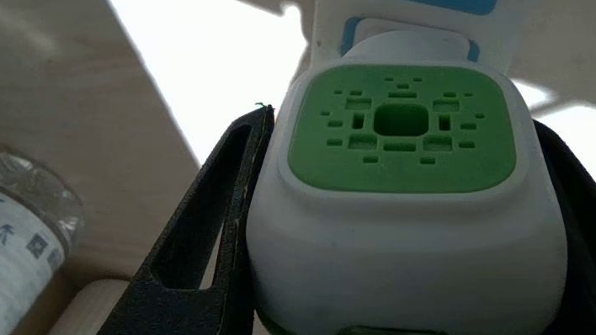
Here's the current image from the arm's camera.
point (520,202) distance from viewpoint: 8 centimetres.
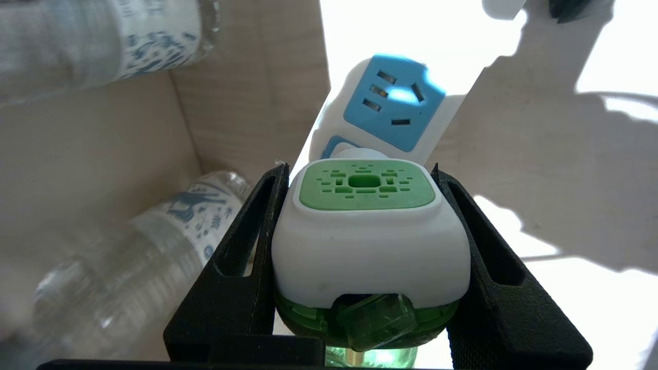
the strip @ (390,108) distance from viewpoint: 13 centimetres.
